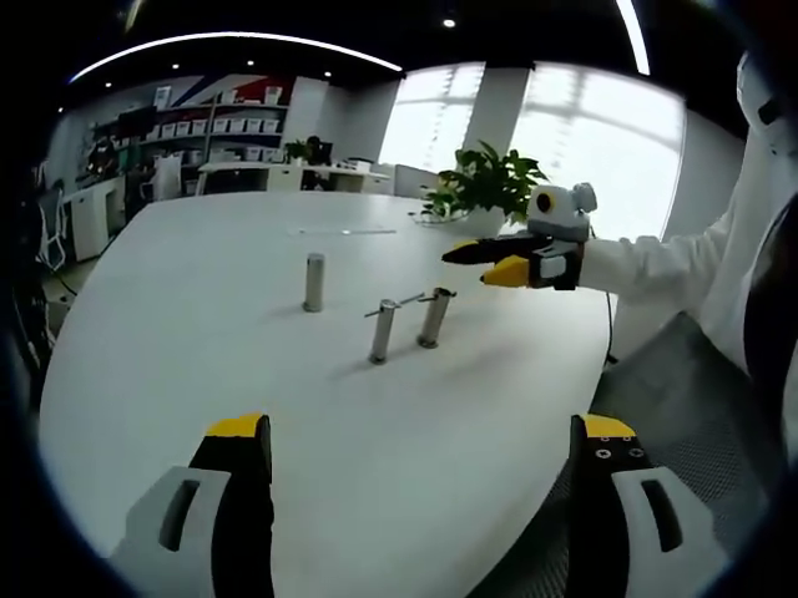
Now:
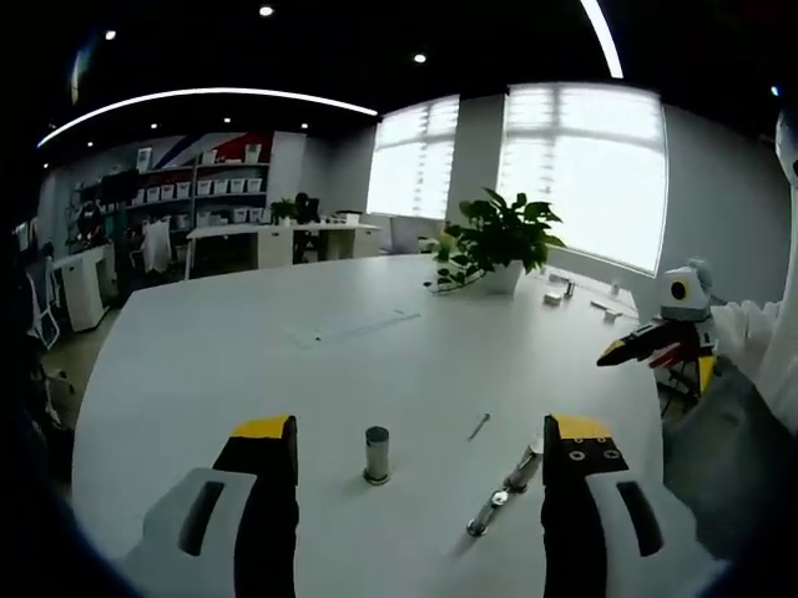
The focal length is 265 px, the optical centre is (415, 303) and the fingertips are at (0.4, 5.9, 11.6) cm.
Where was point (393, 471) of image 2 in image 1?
[326, 306]
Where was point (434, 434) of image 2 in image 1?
[371, 296]
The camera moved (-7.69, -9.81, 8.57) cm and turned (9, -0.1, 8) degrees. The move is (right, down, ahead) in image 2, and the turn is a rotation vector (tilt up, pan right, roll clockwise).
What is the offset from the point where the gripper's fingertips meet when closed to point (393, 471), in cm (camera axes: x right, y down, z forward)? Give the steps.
In image 1: (326, 306)
Lens distortion: too large to triangulate
Depth ≈ 22.4 cm
Right of the camera ≈ -2.2 cm
Down from the camera ≈ 16.7 cm
Offset = (right, down, depth) - fingertips = (-2.2, 16.7, 22.4) - (0.4, 5.9, 11.6) = (-2.6, 10.8, 10.8) cm
Between the fingers? no
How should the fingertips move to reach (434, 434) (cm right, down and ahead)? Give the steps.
In image 1: (371, 296)
Lens distortion: too large to triangulate
Depth ≈ 28.1 cm
Right of the camera ≈ 2.2 cm
Down from the camera ≈ 15.2 cm
Offset = (right, down, depth) - fingertips = (2.2, 15.2, 28.1) - (0.4, 5.9, 11.6) = (1.8, 9.3, 16.5) cm
Between the fingers? no
